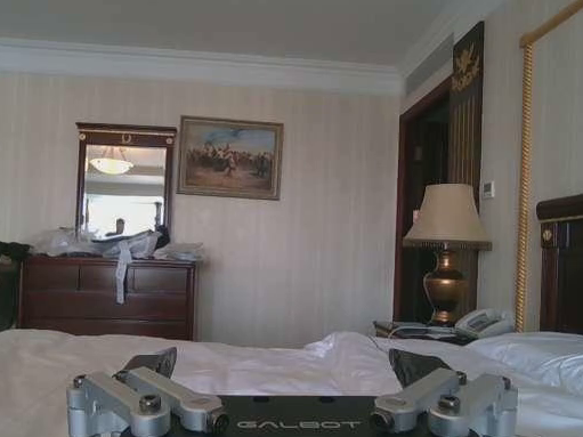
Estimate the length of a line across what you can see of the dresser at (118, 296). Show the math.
Physical span ≈ 115.9 cm
Edges: (19, 293), (193, 300)
Span in the image = √((193 − 19)² + (300 − 293)²) = 174 px
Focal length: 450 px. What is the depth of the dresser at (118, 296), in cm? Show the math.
Depth = focal length × physical span / span in the image = 450 × 115.9 / 174 = 299.7 cm
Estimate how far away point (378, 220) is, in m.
3.672
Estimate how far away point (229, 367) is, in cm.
124.4
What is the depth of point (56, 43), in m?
3.435
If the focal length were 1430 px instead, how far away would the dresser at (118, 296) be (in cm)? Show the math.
Depth = focal length × physical span / span in the image = 1430 × 115.9 / 174 = 952.5 cm
